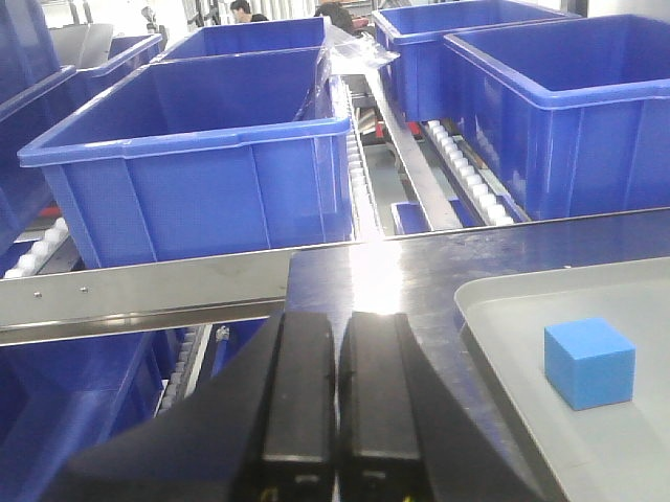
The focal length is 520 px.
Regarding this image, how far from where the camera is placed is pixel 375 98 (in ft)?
3.750

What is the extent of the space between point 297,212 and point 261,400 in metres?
0.514

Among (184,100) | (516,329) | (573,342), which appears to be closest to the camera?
(573,342)

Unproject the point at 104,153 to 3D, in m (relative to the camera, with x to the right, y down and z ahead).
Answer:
(-0.225, -0.079, 0.537)

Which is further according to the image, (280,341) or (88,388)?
(88,388)

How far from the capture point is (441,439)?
0.075 meters

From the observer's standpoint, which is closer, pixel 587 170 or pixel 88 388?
pixel 587 170

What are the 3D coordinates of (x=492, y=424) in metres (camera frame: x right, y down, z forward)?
(0.102, 0.116, 0.311)

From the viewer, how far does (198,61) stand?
0.910 m

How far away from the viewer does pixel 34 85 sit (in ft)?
2.730

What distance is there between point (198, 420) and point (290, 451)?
0.046ft

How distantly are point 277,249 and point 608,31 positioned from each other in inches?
27.40

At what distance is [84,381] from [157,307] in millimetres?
632

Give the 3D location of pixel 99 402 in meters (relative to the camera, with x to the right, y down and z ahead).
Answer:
(-0.490, 0.381, 1.150)

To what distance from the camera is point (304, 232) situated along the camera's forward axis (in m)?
0.611

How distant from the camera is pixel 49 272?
65.1 centimetres

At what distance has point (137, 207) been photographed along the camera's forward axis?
58.0cm

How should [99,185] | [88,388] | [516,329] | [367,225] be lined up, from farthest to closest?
[88,388]
[367,225]
[99,185]
[516,329]

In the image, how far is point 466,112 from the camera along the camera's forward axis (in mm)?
886

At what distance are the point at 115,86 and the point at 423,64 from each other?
535 millimetres

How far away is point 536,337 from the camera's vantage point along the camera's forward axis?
1.234 ft

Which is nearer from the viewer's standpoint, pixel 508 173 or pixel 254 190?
pixel 254 190

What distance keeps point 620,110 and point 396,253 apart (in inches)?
10.95
